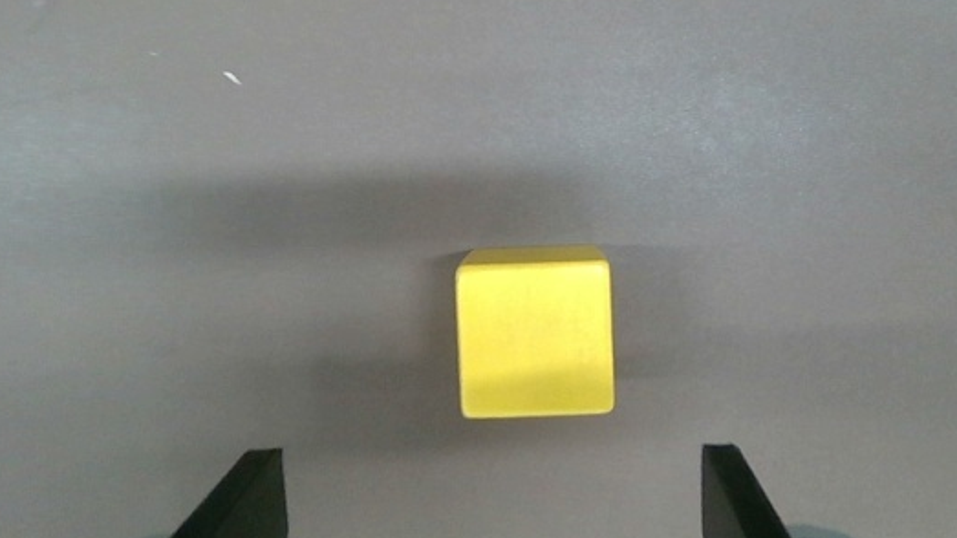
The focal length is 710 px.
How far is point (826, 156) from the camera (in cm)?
27.0
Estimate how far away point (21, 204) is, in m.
0.271
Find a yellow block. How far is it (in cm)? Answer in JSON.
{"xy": [537, 333], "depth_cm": 22.6}
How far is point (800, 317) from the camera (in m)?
0.273
